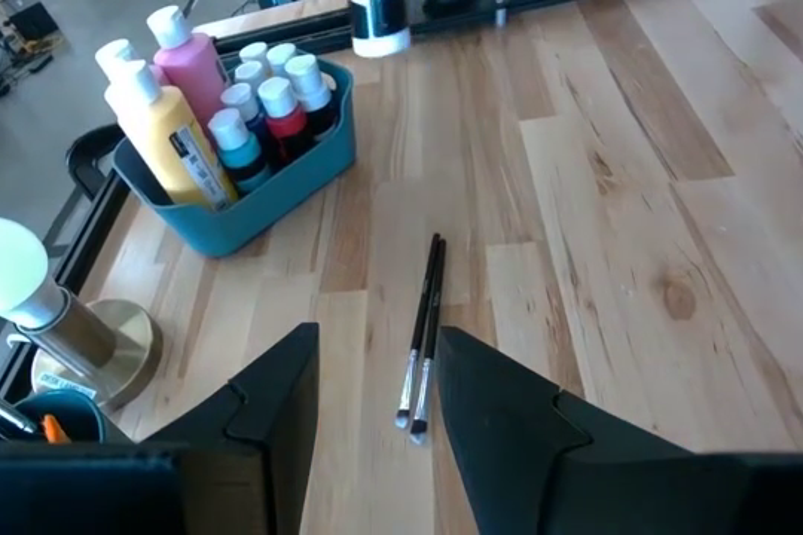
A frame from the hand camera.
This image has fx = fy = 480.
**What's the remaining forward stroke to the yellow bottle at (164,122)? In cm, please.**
around 25.2 cm

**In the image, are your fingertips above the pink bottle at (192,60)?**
no

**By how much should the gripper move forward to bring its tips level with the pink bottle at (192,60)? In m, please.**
around 0.314 m

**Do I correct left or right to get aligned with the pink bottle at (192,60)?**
left

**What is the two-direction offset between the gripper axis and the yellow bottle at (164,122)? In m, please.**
0.130 m left, 0.039 m up

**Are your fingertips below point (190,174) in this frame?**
yes

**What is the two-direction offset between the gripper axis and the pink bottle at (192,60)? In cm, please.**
12.4 cm left, 8.3 cm up

